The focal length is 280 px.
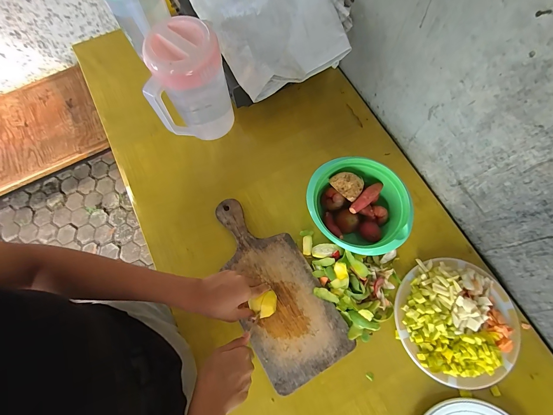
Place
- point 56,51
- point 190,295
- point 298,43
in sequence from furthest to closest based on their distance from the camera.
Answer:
1. point 56,51
2. point 298,43
3. point 190,295

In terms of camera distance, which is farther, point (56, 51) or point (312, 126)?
point (56, 51)

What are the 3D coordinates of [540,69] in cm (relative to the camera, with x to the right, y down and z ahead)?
(31.8, -16.6, 33.3)

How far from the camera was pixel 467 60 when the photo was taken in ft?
1.327

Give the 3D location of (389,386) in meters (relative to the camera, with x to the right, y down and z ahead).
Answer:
(0.206, 0.325, 0.502)

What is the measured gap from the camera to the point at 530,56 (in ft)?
1.094

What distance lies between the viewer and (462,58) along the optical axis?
0.410 metres

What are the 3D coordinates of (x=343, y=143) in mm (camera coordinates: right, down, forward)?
(156, -150, 647)

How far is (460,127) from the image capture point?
47.7 cm

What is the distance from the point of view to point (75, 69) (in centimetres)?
101.3

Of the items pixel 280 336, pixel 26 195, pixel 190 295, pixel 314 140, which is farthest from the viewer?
pixel 26 195

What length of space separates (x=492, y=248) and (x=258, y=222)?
1.539 ft

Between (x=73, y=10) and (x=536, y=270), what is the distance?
4.813 feet

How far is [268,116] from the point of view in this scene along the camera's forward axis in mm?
664

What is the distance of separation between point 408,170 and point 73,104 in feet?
3.711

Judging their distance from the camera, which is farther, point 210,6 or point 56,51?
point 56,51

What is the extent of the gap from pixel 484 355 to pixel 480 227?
0.759 feet

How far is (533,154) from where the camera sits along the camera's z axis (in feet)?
1.277

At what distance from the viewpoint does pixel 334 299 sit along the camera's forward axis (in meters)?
0.521

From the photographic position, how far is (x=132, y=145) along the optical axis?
0.657 metres

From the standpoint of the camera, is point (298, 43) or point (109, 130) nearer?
point (298, 43)

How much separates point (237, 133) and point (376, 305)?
1.558 ft

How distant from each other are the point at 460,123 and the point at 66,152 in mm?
1147
